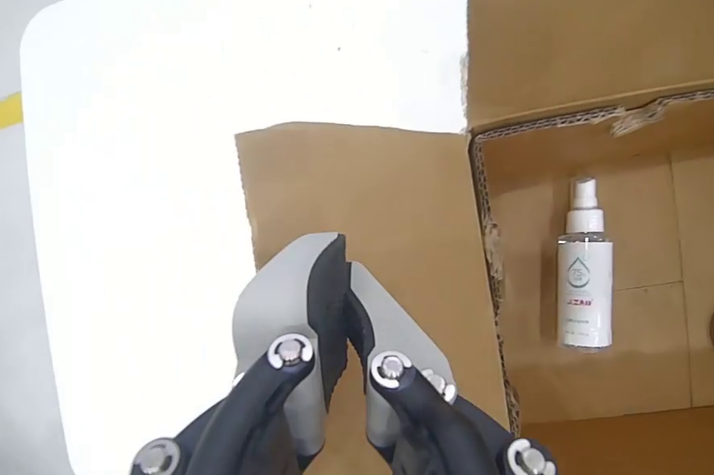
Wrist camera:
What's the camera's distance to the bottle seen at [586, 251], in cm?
29.3cm
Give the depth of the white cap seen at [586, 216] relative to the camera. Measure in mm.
298mm
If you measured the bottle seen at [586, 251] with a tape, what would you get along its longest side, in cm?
13.8cm
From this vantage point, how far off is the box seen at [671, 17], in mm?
141mm
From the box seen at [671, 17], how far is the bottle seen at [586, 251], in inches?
7.3in
